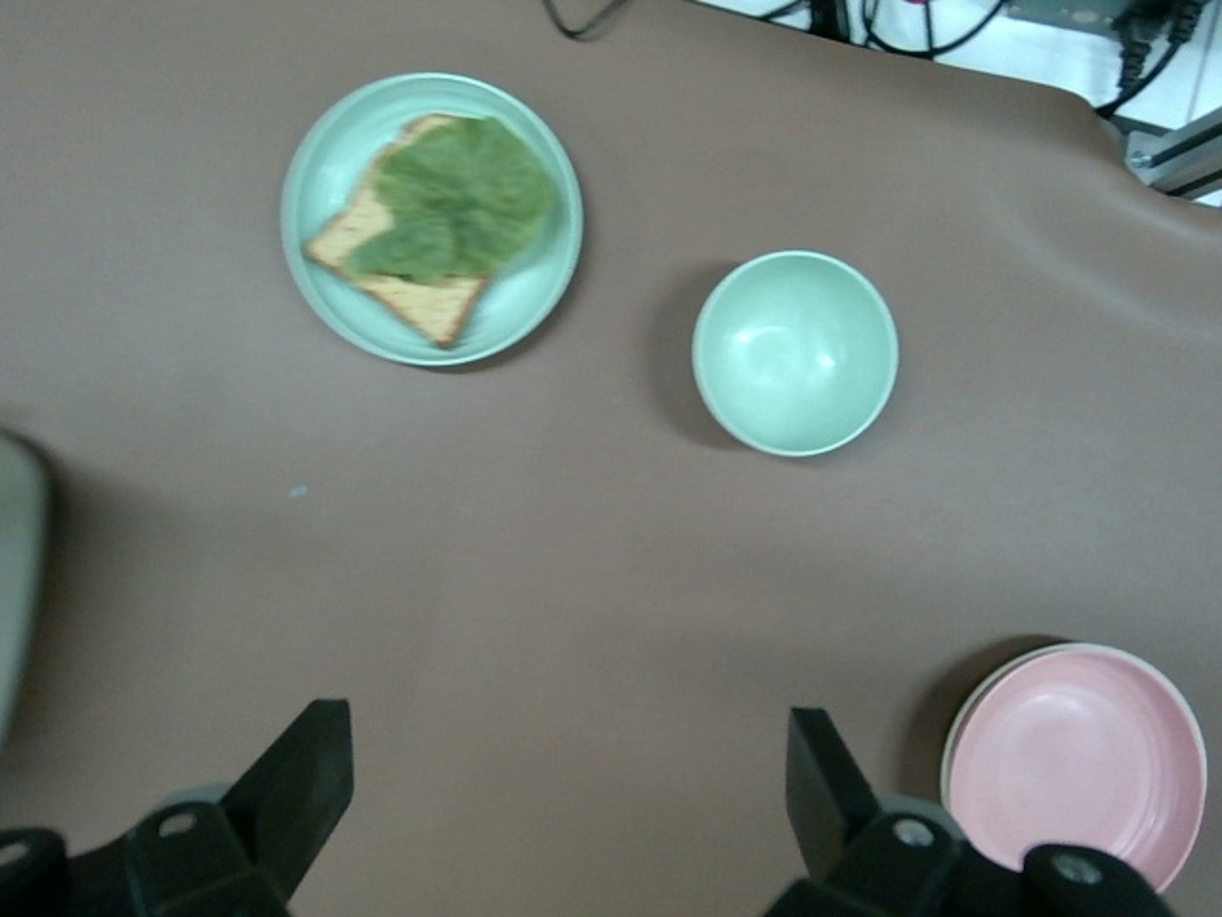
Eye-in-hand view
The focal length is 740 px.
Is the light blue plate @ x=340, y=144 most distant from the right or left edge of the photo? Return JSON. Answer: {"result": "right"}
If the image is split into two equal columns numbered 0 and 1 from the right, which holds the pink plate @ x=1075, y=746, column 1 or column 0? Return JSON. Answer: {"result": "column 0"}
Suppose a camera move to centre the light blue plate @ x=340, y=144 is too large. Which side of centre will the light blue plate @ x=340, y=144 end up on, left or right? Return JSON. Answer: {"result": "right"}
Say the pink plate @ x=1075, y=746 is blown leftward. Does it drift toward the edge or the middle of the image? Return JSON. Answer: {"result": "the middle"}
